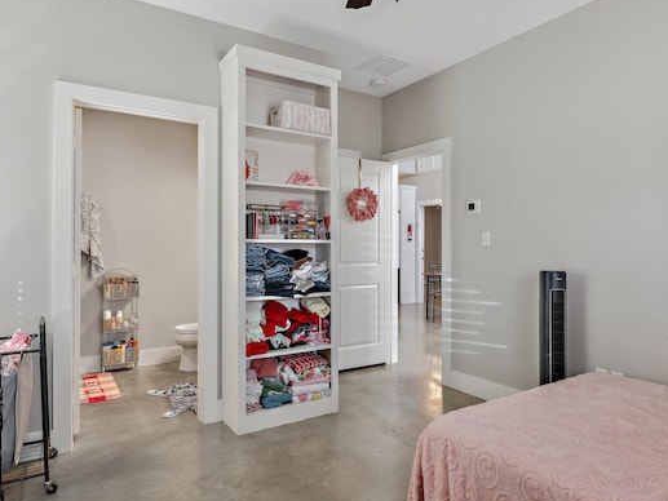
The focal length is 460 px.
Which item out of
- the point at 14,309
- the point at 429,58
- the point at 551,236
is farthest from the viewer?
the point at 429,58

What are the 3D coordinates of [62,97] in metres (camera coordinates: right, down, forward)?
(-1.59, -0.90, 2.74)

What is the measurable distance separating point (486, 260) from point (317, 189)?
1497 mm

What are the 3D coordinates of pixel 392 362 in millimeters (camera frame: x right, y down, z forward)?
(604, 1157, 4792)

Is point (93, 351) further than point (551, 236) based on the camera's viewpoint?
Yes

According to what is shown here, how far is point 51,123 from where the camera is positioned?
107 inches

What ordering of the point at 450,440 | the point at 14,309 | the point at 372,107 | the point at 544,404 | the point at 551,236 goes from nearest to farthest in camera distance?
the point at 450,440, the point at 544,404, the point at 14,309, the point at 551,236, the point at 372,107

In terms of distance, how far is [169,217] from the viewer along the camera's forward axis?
4.90 m

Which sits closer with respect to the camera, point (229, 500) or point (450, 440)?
point (450, 440)

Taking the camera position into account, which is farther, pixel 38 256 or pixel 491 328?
pixel 491 328

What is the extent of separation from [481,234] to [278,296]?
68.7 inches

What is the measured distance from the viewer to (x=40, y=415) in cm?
269

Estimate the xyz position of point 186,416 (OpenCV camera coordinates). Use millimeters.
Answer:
(-1050, 1184, 3326)

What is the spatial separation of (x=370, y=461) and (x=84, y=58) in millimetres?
2926

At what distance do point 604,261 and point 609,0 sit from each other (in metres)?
1.65

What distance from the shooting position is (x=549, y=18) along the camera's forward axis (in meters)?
3.21

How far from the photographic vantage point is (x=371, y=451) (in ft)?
9.03

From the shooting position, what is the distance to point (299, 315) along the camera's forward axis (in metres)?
3.37

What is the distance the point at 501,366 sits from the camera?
3605 mm

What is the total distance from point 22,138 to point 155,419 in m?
1.99

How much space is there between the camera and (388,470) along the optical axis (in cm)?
251

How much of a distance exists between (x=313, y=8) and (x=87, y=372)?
3.78 meters

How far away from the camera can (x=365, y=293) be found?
4.62m
